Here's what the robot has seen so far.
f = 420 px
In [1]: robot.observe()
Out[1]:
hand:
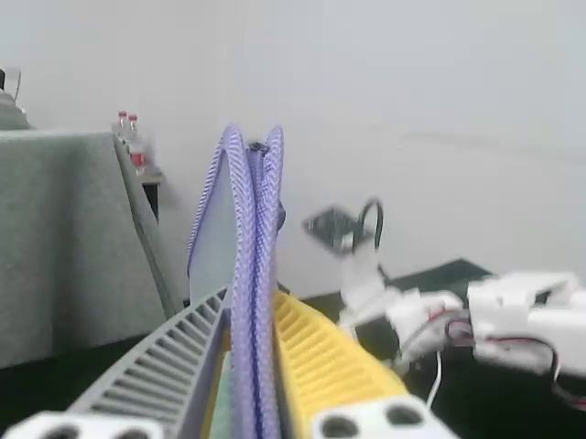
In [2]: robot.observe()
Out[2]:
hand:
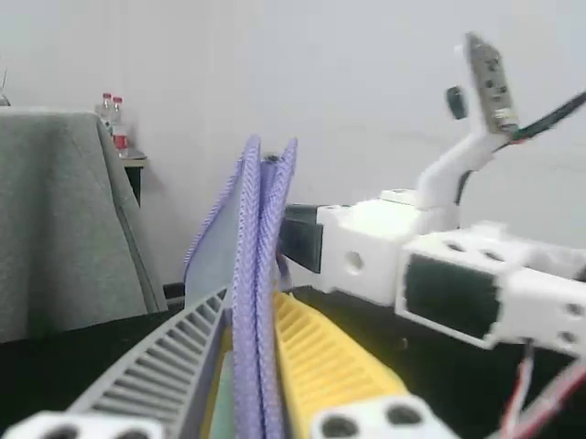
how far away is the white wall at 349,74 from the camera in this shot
105.8 centimeters
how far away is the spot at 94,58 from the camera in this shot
183.5 centimeters
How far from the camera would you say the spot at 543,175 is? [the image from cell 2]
68.4 centimeters
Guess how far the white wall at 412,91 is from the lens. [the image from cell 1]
89.9 centimeters
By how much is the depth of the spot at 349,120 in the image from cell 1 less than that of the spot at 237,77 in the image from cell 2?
45.8 centimeters
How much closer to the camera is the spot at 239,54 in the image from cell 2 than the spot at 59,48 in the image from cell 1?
28.2 centimeters
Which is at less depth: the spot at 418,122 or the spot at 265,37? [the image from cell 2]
the spot at 418,122
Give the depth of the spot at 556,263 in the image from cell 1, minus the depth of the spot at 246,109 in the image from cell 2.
-82.4 centimeters
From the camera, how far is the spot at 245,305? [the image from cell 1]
11.0 centimeters
